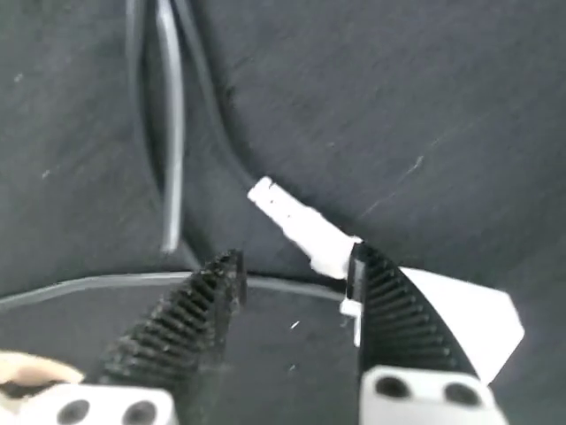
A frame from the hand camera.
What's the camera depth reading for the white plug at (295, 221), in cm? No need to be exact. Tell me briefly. Approximately 14 centimetres.
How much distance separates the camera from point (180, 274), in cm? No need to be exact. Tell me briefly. That's 15 centimetres.
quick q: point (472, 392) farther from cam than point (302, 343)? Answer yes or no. no
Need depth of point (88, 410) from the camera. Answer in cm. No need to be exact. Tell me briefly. Roughly 7 centimetres from the viewpoint.
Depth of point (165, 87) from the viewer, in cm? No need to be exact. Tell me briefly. I'd estimate 12 centimetres.
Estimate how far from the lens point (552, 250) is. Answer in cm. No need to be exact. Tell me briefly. Depth: 14 centimetres.
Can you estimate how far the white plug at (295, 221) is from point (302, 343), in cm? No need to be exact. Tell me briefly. Somewhere around 6 centimetres.
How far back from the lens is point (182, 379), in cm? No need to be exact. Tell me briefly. Looks like 8 centimetres.
